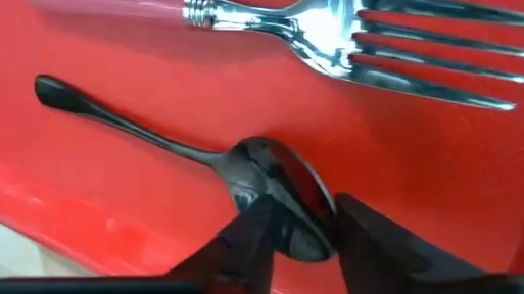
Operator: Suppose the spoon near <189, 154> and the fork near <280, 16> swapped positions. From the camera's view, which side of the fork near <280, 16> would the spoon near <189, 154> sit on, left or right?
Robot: right
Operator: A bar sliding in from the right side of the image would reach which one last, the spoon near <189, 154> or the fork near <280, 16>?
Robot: the spoon
